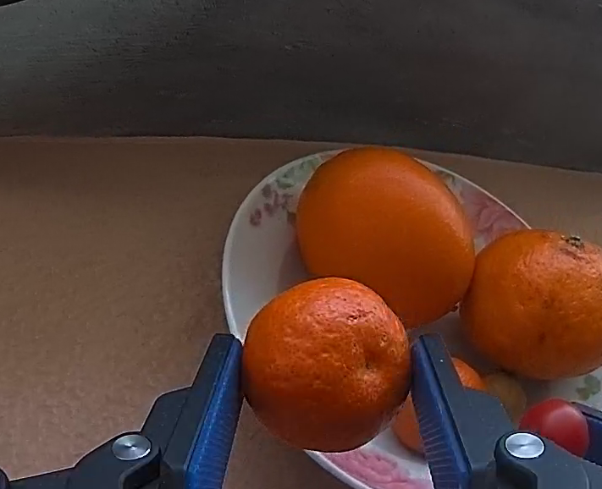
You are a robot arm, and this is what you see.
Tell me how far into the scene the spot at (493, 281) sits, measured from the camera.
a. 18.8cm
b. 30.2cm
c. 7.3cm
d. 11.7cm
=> a
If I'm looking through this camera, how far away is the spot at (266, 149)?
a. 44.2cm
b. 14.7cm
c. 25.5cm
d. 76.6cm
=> c
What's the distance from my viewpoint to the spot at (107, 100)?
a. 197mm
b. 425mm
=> a
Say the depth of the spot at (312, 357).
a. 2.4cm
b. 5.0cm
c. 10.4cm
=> c
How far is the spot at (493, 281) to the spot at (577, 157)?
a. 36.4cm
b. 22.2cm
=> b
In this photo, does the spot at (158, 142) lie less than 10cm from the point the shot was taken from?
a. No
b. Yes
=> a
